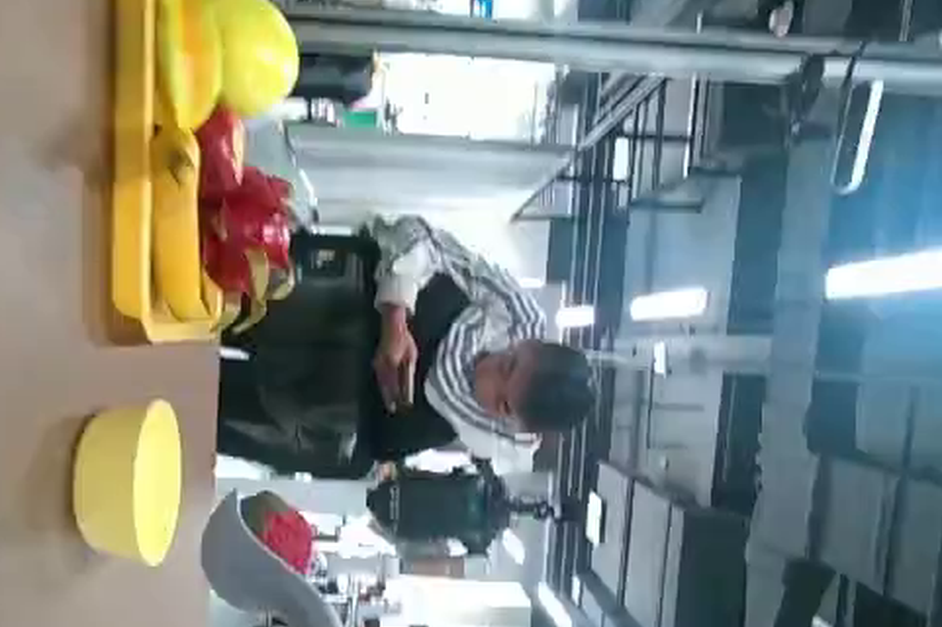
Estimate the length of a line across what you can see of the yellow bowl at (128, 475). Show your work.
Physical span ~ 10.1 cm
Edges: (128, 408), (128, 557)
Apparent span = 557 - 408 = 149 px
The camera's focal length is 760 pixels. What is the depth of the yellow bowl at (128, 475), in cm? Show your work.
Depth = focal length * physical span / apparent span = 760 * 10.1 / 149 = 51.5 cm
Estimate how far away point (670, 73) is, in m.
0.907
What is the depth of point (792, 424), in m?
4.257
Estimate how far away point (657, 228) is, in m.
6.769
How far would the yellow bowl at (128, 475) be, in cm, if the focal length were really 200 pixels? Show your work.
Depth = focal length * physical span / apparent span = 200 * 10.1 / 149 = 13.6 cm
